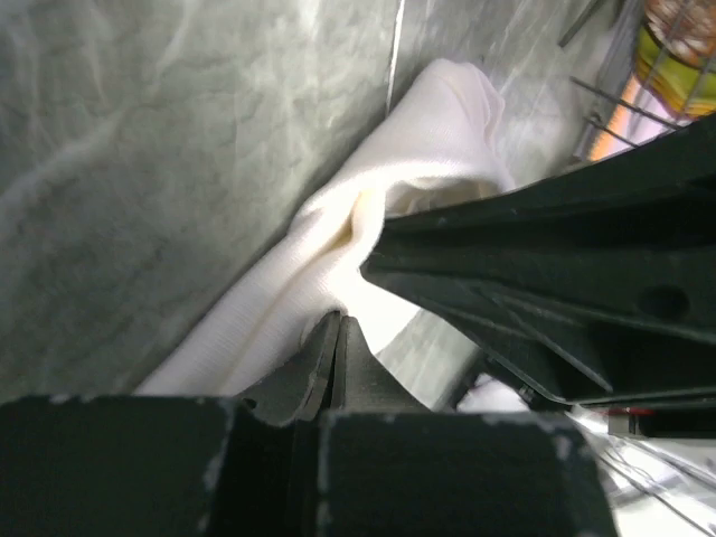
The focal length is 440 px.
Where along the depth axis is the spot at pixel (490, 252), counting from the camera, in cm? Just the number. 11.4
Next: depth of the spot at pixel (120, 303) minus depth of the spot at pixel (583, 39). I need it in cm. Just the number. -22.2
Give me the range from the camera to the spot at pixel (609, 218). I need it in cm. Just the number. 11.0
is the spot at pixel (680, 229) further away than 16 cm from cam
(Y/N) N.
